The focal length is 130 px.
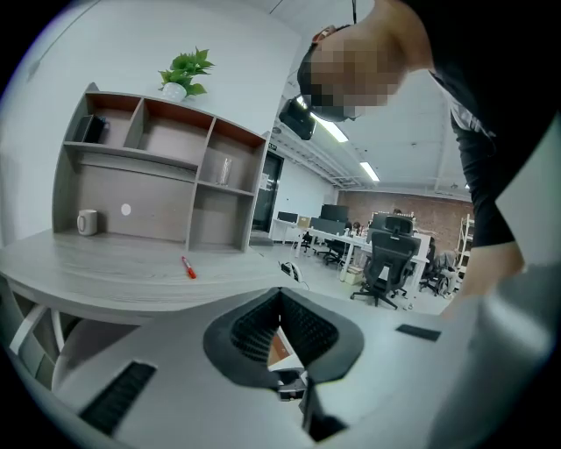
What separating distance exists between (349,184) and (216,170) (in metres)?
5.362

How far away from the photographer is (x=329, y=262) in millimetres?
3147

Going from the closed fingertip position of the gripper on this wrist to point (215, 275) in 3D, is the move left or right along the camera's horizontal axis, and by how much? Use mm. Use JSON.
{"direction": "left", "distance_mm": 192}

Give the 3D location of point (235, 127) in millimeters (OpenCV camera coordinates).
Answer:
(-190, -411, 475)

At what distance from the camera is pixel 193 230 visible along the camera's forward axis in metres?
0.548

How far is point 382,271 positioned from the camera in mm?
1265

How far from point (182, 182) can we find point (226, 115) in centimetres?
40.2

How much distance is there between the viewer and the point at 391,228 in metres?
1.143

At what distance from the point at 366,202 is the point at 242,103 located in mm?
5221

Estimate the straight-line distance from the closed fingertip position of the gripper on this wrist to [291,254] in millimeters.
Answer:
3236

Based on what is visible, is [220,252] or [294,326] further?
[220,252]

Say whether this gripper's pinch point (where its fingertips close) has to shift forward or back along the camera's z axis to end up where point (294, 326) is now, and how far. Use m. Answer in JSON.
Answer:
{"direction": "back", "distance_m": 0.026}

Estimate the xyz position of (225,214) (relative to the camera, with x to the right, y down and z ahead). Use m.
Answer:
(-0.272, -0.046, 0.633)

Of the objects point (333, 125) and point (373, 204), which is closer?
point (333, 125)

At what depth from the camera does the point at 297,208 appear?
4385 millimetres

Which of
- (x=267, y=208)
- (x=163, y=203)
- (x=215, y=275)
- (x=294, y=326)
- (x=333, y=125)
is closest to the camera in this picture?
(x=294, y=326)

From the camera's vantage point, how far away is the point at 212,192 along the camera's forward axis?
57.8 cm

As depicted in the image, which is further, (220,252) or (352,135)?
(352,135)

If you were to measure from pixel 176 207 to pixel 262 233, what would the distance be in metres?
3.435

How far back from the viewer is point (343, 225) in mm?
2262

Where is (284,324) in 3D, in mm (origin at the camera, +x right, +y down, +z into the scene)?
(4, 85, 95)

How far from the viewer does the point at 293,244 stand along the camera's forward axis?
4.094m

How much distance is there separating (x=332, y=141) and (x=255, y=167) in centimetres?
298.3

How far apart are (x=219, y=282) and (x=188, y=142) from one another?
0.599 meters

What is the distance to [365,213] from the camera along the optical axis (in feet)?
14.524

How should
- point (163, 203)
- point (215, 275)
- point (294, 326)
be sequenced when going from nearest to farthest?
point (294, 326)
point (215, 275)
point (163, 203)

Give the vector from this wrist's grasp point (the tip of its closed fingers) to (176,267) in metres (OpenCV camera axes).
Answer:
(-0.305, 0.075, 0.201)
